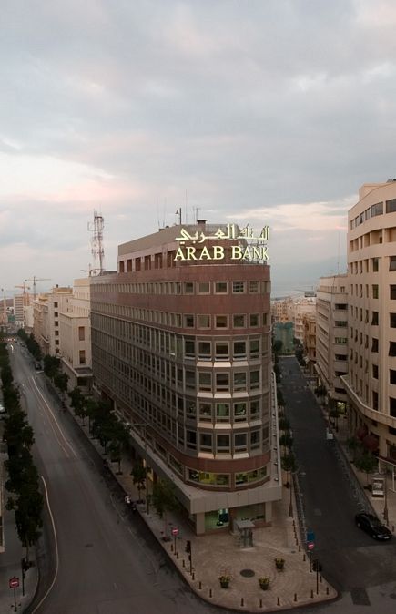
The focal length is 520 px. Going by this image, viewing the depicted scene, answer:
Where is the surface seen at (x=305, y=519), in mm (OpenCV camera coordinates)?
(11774, 23299, 56750)

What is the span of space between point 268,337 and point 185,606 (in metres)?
27.6

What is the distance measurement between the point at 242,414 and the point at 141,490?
1970cm

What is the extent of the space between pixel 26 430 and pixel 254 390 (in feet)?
122

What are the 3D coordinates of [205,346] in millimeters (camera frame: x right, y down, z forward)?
(775, 4211, 55062)

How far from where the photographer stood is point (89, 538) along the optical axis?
53.3 m

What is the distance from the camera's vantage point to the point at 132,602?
4131 cm

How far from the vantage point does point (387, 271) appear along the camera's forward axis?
71062 mm

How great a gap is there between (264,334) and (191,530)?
21.9 meters

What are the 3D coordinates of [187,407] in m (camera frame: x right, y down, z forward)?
(-1.09, 10.97, 56.47)

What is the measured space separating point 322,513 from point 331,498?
4.60 m

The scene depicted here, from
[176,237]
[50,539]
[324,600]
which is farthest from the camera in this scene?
[176,237]

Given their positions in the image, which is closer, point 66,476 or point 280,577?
point 280,577

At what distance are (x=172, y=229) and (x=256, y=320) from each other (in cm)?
1915

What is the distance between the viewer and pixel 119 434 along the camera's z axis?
231 ft

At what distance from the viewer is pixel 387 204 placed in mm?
71188

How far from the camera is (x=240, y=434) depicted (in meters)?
54.4

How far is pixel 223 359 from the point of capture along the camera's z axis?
54.6 m

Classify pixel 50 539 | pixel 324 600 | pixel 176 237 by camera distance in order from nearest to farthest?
pixel 324 600 → pixel 50 539 → pixel 176 237

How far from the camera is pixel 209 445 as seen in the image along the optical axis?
54.8 metres

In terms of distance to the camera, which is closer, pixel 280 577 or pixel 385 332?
pixel 280 577

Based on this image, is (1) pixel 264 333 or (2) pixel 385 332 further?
(2) pixel 385 332

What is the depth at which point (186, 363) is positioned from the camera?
185 feet
